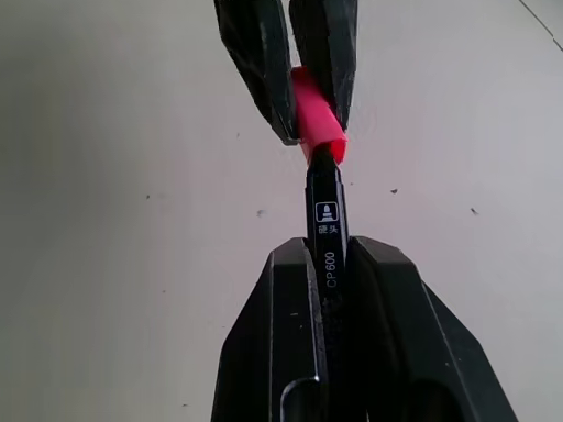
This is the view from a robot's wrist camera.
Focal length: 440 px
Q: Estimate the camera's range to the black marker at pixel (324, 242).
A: 9.3 centimetres
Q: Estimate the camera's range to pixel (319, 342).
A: 6.3 centimetres
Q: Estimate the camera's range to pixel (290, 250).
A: 8.6 centimetres
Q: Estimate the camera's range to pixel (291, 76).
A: 12.9 centimetres
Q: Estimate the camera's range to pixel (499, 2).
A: 30.9 centimetres
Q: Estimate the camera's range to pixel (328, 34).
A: 12.1 centimetres
